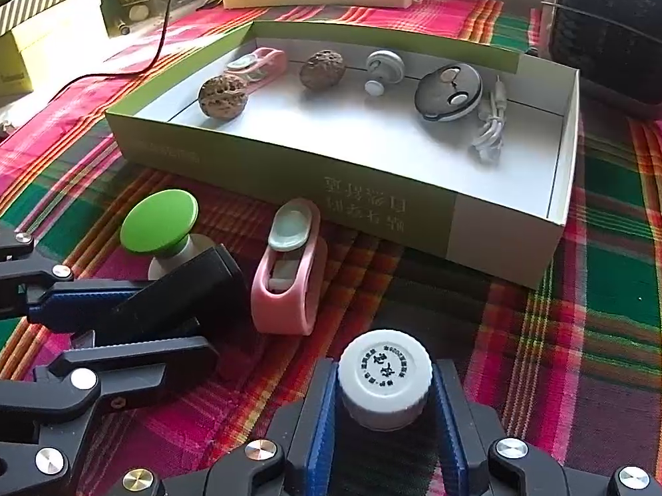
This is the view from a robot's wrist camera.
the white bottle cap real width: 1 inch
